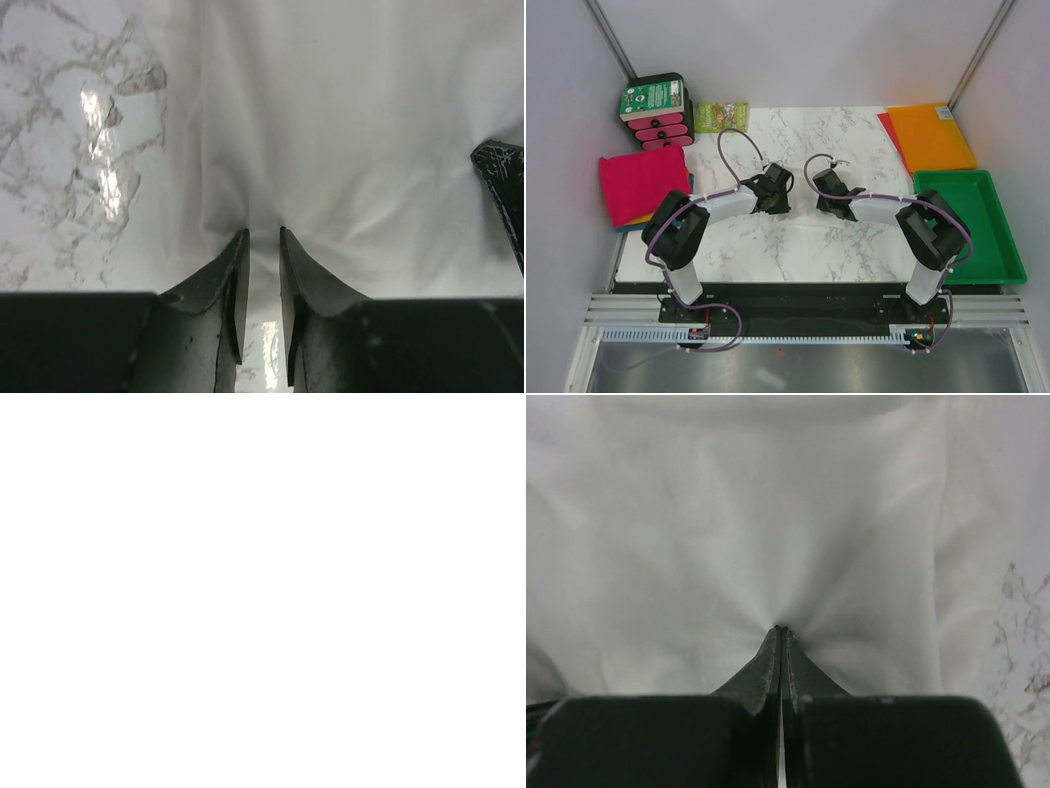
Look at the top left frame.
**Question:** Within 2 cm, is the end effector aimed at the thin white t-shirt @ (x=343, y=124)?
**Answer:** no

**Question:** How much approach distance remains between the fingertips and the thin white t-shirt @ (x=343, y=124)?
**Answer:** about 41 mm

